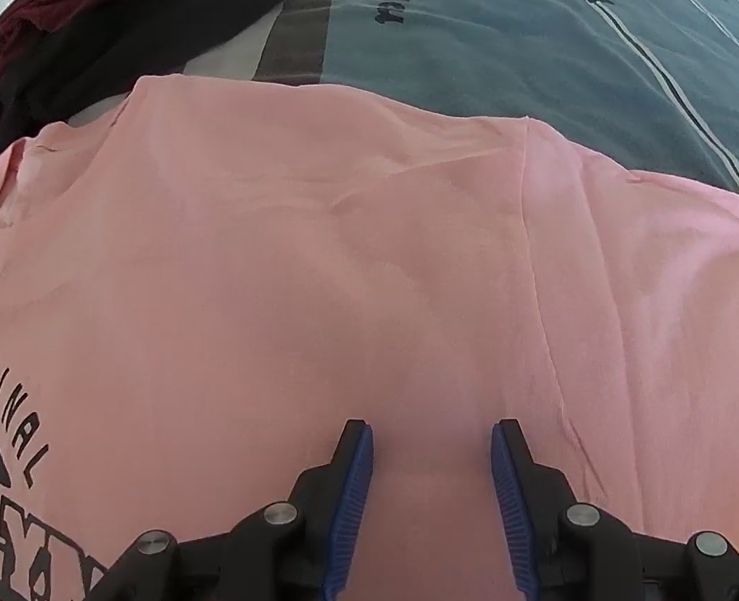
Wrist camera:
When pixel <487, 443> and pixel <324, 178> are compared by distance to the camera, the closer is pixel <487, 443>.
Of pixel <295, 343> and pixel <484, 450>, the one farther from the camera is pixel <295, 343>.
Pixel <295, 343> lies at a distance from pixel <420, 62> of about 0.177 meters.
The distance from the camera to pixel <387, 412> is 0.111 meters.
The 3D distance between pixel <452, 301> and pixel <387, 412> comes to 0.038 meters.
